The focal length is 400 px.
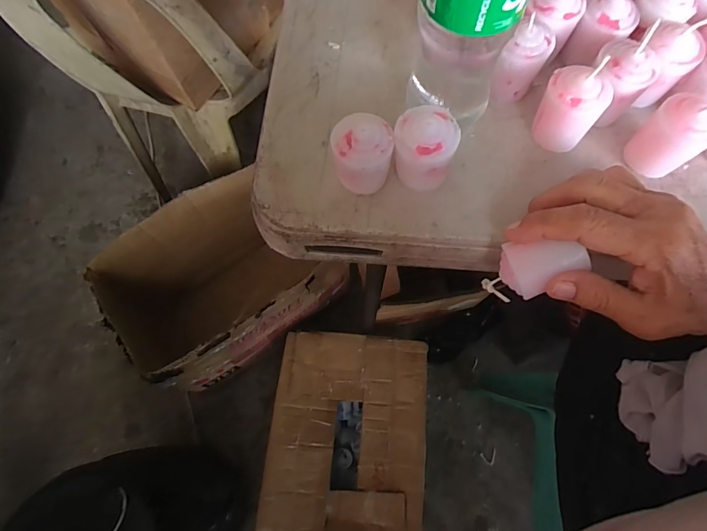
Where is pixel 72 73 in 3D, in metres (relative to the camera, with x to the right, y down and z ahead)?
(-0.429, -0.292, 0.630)

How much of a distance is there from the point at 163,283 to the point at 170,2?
60.0 centimetres

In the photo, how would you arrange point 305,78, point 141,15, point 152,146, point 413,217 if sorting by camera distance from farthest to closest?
point 152,146 > point 141,15 > point 305,78 > point 413,217

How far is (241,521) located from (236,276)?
60.4 cm

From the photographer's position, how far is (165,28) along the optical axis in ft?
1.844

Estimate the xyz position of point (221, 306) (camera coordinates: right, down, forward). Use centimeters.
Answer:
(-37.2, 11.7, 113.7)

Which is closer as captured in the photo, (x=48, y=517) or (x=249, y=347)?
(x=48, y=517)

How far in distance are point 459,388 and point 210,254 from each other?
2.293ft

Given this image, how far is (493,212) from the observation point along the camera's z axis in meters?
0.267

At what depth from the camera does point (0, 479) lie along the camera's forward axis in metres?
1.094

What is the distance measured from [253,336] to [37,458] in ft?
2.511

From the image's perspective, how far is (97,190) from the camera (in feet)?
3.868

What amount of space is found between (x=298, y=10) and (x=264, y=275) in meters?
0.939

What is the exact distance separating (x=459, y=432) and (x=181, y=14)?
93.9 cm

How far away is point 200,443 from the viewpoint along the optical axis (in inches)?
37.91

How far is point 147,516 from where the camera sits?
1.854ft

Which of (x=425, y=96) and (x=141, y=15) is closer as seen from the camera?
(x=425, y=96)

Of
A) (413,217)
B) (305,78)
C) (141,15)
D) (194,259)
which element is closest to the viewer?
(413,217)

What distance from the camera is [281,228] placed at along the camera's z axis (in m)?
0.274

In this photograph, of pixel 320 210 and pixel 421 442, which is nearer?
pixel 320 210

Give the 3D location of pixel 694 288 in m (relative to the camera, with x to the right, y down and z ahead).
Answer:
(0.181, 0.012, 0.204)

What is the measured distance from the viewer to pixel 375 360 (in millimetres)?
838

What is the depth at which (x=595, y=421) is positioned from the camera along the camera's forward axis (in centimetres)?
40.8
